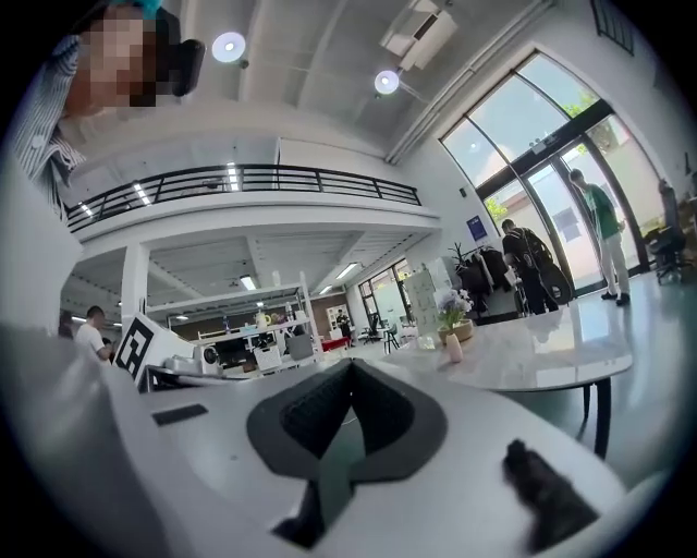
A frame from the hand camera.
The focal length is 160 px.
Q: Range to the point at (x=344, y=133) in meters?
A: 3.37
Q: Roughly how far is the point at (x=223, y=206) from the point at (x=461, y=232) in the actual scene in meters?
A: 4.27
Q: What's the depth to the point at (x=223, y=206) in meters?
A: 1.66
